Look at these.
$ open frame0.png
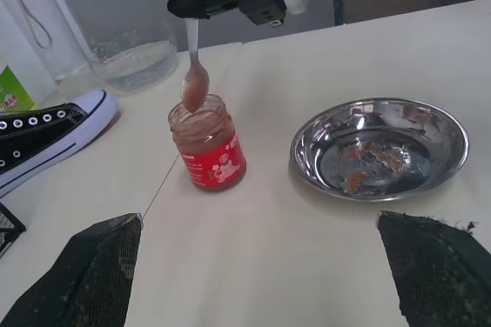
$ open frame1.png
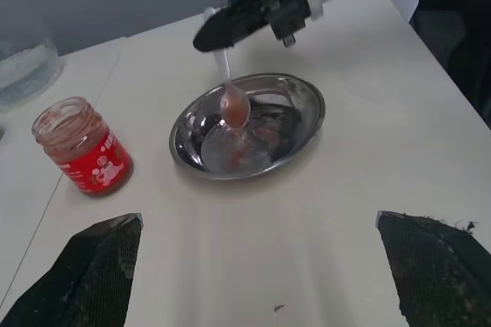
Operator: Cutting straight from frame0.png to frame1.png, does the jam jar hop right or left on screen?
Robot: left
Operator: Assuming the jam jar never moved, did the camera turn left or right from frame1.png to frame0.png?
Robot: left
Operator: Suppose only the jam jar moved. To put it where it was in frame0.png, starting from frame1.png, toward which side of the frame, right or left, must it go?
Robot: right
